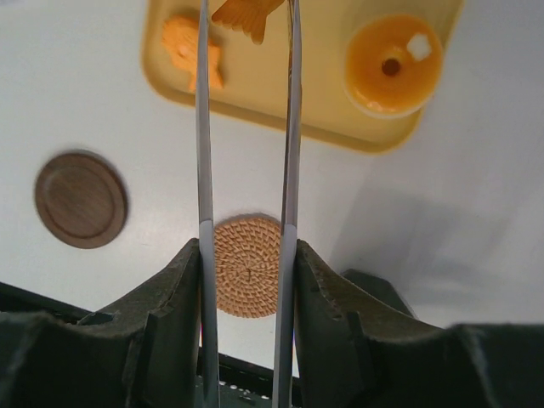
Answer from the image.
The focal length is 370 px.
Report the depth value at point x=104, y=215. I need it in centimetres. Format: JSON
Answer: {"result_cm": 32.6}
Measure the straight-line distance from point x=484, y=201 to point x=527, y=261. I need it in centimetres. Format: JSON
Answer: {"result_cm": 6.7}
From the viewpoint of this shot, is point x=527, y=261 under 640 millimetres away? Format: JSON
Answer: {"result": true}
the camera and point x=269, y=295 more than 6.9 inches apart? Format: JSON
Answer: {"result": true}
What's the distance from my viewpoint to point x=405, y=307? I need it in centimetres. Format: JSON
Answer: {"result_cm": 28.2}
